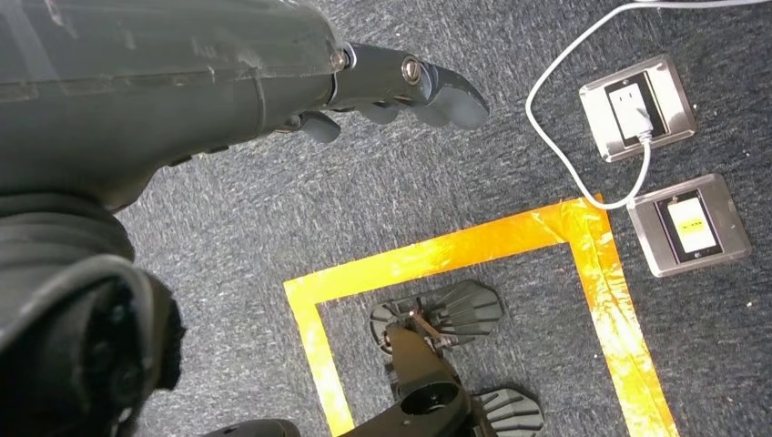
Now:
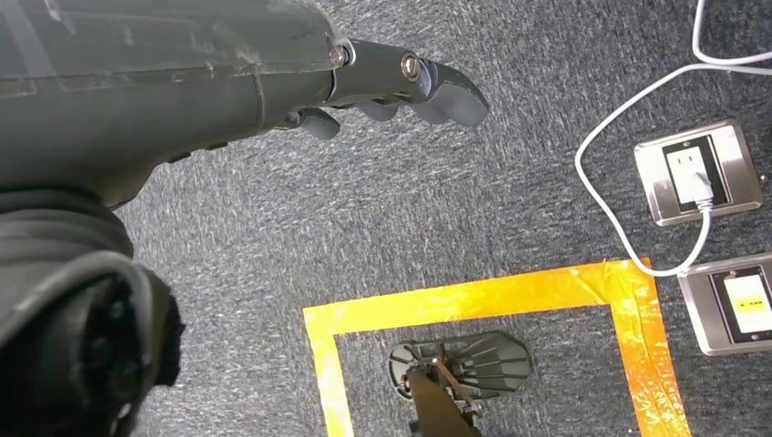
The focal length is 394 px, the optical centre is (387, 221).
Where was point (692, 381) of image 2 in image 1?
[646, 302]
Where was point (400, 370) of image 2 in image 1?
[380, 327]
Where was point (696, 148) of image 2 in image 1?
[635, 85]
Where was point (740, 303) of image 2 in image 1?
[683, 226]
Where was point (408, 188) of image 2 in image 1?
[372, 153]
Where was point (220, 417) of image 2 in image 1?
[215, 398]
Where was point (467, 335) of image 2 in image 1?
[441, 287]
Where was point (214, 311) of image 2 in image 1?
[197, 297]
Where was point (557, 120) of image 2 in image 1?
[506, 71]
